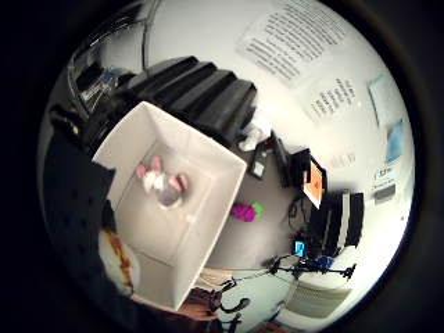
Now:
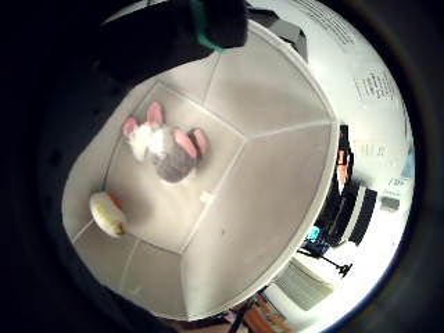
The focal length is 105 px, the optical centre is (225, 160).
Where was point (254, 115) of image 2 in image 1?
[212, 165]
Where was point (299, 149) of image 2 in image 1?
[230, 182]
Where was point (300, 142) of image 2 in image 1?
[231, 178]
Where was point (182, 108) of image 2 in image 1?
[173, 159]
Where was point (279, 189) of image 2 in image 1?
[220, 202]
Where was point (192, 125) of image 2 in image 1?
[179, 169]
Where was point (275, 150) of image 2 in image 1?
[223, 183]
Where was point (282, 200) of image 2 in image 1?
[219, 206]
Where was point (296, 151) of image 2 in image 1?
[228, 183]
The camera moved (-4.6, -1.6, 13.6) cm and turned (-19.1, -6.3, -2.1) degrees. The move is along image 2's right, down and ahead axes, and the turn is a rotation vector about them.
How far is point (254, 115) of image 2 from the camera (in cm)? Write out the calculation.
Match in image 1: (212, 165)
Lens distortion: small
Without the rotation = (212, 165) rotated by (19.1, 6.3, 2.1) degrees = (224, 129)
Shift in x = 224 - 254 = -30 px
Pixels from centre = 224 - 225 = -1 px
Depth = (focal length * move right - pixels from centre * move ahead) / shift = (105 * (-4.6) - (-1) * 13.6) / (-30) = (-483 - (-13.6)) / (-30) = -469.4 / (-30) = 15.6 cm
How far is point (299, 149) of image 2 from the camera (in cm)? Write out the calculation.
Match in image 1: (230, 182)
Lens distortion: too large to triangulate
Estimated depth ~ 10.2 cm
